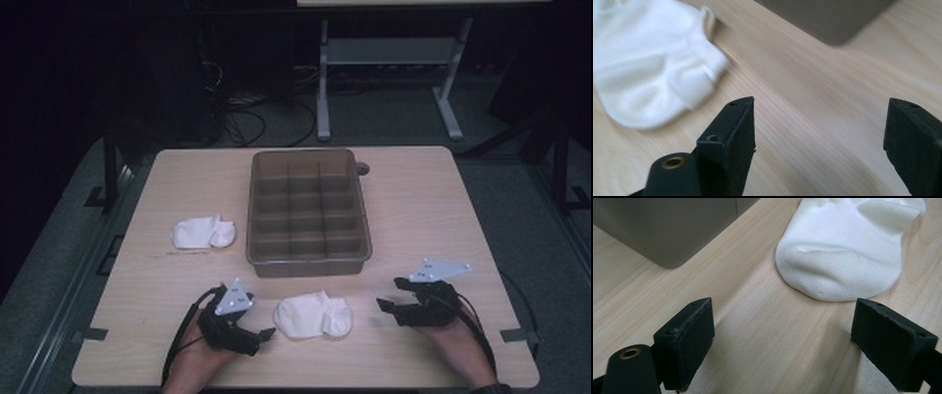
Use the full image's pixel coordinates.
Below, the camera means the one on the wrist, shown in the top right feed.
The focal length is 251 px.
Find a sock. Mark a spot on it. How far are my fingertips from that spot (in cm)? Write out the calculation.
Where the fingertips would meet: at (815, 110), depth ≈ 11.2 cm
Sock: at (644, 62), depth ≈ 16.8 cm
Forward = object depth - fingertip depth = 16.8 - 11.2 = 5.6 cm
Right of the fingertips ≈ -11.1 cm
Down from the fingertips ≈ -2.9 cm
Total distance = √(forward² + right² + down²) = √(5.6² + (-11.1)² + (-2.9)²) = 12.8 cm
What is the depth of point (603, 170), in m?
0.135
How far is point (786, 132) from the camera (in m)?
0.139
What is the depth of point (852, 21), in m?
0.151
